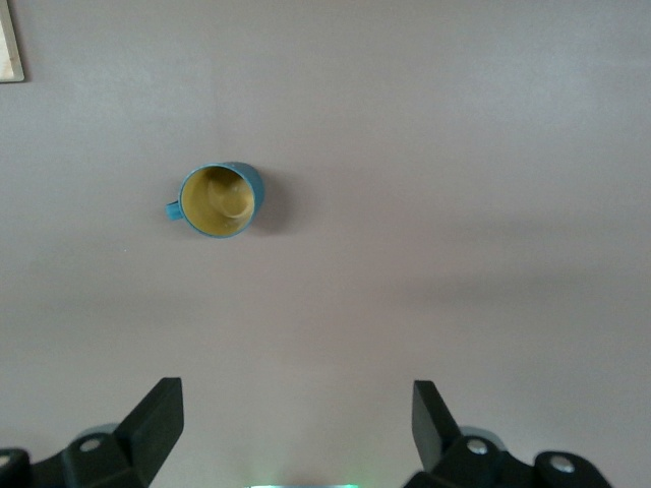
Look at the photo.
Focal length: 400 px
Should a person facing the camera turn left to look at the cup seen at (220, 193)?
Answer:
no
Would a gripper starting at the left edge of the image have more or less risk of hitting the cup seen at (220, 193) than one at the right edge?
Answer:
more
